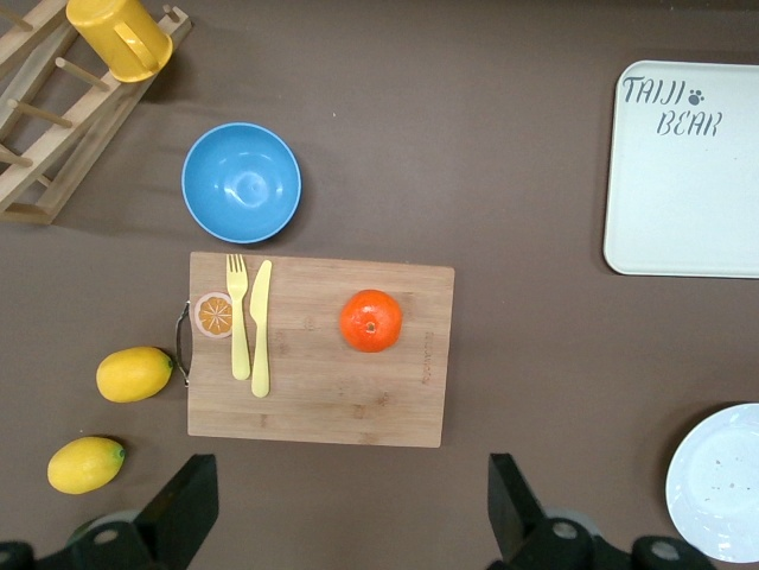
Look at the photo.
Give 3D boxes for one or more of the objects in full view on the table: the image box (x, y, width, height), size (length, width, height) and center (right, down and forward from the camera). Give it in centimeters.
1. yellow lemon: [96, 347, 77, 56], [7.6, 6.1, 5.8], [-29.4, 10.6, 56.4] cm
2. yellow lemon: [47, 437, 79, 57], [7.4, 5.9, 6.0], [-35.7, 21.6, 57.0] cm
3. blue bowl: [181, 122, 120, 121], [13.4, 13.1, 4.5], [-16.0, -11.9, 55.6] cm

